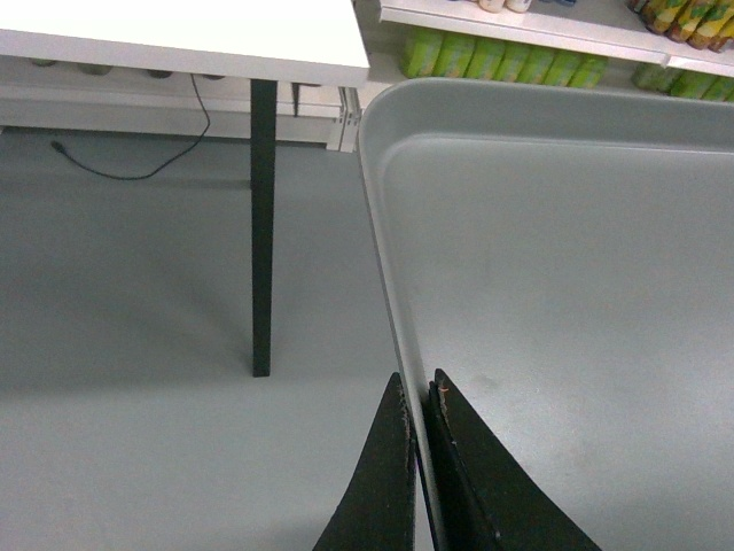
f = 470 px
The distance between the camera and the spot at pixel (516, 62) comes out to 145.6 centimetres.
From the lens, the spot at pixel (699, 25) is about 138.6 centimetres away.
Given the spot at pixel (63, 156) and the spot at pixel (577, 268), the farther one from the lens is the spot at pixel (63, 156).
Measured from the camera, the spot at pixel (532, 114) is 15.4 centimetres away.
Measured from the camera, the spot at pixel (602, 286) is 13.1 centimetres away.
